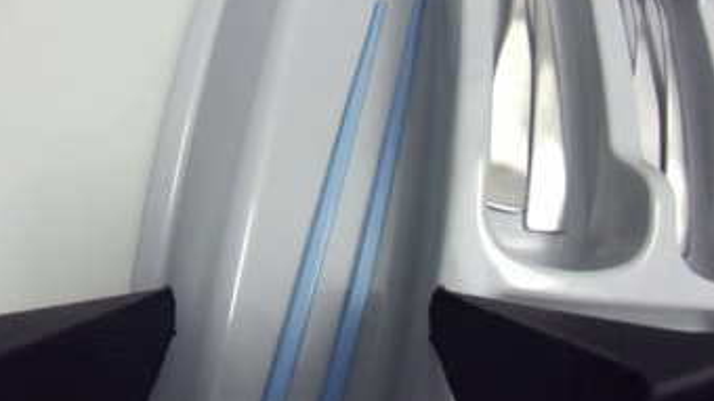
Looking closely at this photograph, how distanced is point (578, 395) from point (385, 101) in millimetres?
141

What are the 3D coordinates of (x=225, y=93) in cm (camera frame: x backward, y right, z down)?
(-14.8, -4.2, -3.5)

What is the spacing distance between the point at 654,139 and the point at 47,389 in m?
0.217

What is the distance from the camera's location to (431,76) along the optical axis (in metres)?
0.180

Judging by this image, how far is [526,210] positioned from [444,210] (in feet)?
0.194

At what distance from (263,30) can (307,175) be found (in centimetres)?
5.9

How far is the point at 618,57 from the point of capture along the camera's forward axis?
0.534ft

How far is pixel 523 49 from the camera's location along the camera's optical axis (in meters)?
0.183

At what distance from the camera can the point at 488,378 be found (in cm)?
8.4

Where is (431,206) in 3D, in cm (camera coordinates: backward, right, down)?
(-14.7, 2.3, 0.2)

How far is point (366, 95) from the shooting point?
18.2 centimetres

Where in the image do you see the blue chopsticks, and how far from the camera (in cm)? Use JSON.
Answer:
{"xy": [326, 219], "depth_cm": 16.9}

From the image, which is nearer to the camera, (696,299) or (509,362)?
(509,362)

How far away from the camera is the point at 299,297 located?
0.163 metres

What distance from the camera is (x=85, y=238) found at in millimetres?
170

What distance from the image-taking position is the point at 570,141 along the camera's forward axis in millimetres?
176

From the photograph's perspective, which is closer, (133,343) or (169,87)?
(133,343)

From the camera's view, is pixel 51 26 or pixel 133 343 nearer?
pixel 133 343
